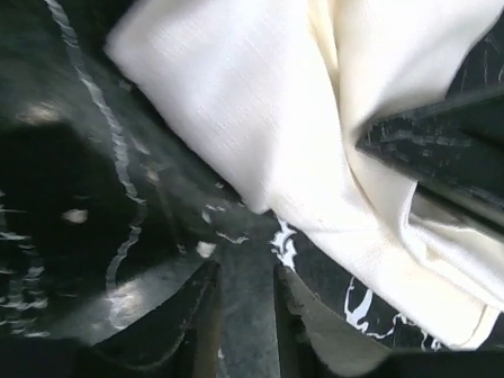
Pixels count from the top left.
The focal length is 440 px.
What forward distance along the tool axis separates the fingertips from the cloth at [266, 48] (inches)? No need to be exact. Number only. 2
